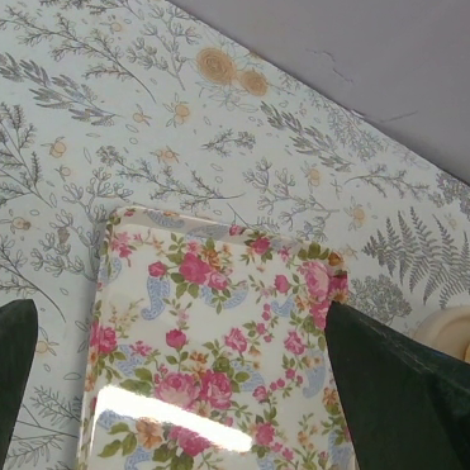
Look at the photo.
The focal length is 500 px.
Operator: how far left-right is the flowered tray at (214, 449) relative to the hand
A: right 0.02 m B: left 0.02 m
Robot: A
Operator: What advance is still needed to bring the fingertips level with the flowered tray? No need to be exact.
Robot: 0.04 m
